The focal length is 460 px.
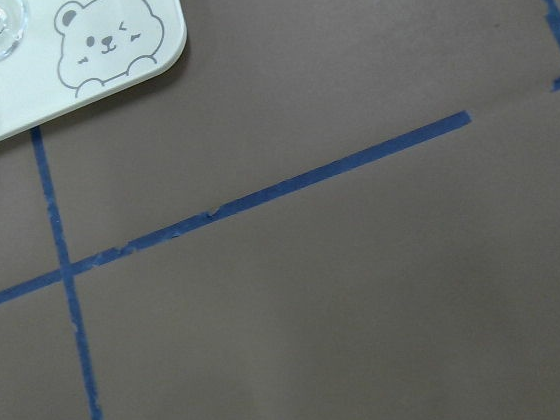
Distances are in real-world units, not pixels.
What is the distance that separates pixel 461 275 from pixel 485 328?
0.035m

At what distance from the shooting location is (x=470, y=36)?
1.025 feet

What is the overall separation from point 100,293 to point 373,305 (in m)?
0.210

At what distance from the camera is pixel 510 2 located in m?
0.308

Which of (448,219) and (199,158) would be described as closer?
(448,219)

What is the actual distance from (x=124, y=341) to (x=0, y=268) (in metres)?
0.134

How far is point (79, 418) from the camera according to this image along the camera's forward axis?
1.168 feet

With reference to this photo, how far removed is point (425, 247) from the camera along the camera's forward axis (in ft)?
0.999

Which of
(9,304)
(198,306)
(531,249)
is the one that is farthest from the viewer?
(9,304)

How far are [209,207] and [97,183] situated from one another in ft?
0.332

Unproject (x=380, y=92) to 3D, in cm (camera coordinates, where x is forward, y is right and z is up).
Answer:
(32.4, 7.1, 8.3)

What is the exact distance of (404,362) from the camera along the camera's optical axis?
0.300 metres

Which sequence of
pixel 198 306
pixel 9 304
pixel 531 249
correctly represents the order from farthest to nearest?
pixel 9 304 → pixel 198 306 → pixel 531 249

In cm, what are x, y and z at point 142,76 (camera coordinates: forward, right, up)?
(36.2, -10.8, 10.5)

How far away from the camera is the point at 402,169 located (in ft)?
1.030

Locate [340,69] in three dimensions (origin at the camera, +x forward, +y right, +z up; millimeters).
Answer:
(334, 44, 102)

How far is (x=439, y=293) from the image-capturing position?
0.981ft

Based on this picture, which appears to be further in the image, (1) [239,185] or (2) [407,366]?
(1) [239,185]

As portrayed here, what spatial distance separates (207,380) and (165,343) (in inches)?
1.65

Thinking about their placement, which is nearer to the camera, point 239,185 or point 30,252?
point 239,185

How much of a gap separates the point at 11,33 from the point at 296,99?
27.6 centimetres

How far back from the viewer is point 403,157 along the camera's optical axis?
1.033ft

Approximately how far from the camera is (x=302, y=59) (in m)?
0.343
